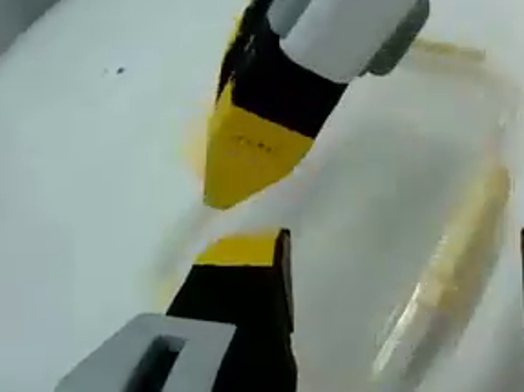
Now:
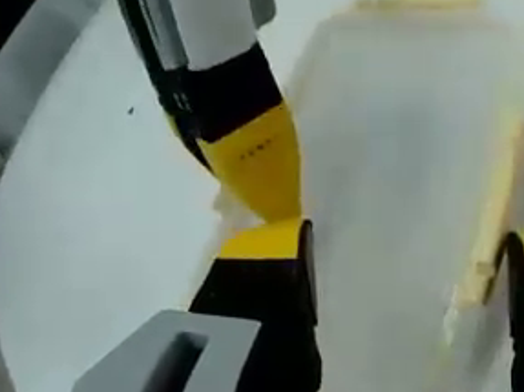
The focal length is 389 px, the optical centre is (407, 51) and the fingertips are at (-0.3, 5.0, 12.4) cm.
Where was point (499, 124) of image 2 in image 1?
[475, 165]
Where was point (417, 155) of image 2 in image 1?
[394, 176]
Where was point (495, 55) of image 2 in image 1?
[484, 106]
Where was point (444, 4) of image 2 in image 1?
[453, 52]
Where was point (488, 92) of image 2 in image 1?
[472, 135]
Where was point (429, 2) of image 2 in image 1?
[442, 47]
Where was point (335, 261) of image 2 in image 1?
[295, 258]
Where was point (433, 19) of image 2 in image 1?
[437, 62]
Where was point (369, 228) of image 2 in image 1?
[336, 233]
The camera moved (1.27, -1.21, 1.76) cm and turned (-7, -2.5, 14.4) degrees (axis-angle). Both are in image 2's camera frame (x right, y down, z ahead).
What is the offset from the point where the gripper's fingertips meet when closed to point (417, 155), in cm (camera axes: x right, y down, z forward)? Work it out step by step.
In image 1: (394, 176)
Lens distortion: too large to triangulate
Estimated depth ≈ 21.0 cm
Right of the camera ≈ 0.6 cm
Down from the camera ≈ 5.8 cm
From the fingertips = (right, down, depth) - fingertips = (0.6, 5.8, 21.0) - (-0.3, 5.0, 12.4) = (0.9, 0.8, 8.6) cm
If I closed now, would that point be between the fingertips? no
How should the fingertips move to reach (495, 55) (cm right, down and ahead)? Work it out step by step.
In image 1: (484, 106)
Lens distortion: small
With the camera's turn undone = (484, 106) rotated by (7, 2.5, -14.4) degrees = (506, 36)
Shift in y = 36 - 55 = -19 px
Pixels from centre = 36 - 51 = -15 px
Depth = (focal length · move down - pixels from centre · move ahead) / shift = (389 · (-1.21) - (-15) · 1.76) / (-19) = (-470.69 - (-26.4)) / (-19) = -444.29 / (-19) = 23.4 cm
Right of the camera = (x - centre x) · depth / focal length = (495 - 407) · 23.4 / 389 = 5.3 cm
Down from the camera = (y - centre y) · depth / focal length = (55 - 51) · 23.4 / 389 = 0.2 cm
From the fingertips = (right, down, depth) - fingertips = (5.3, 0.2, 23.4) - (-0.3, 5.0, 12.4) = (5.6, -4.8, 11.0) cm
If I closed now, would that point be between the fingertips? no
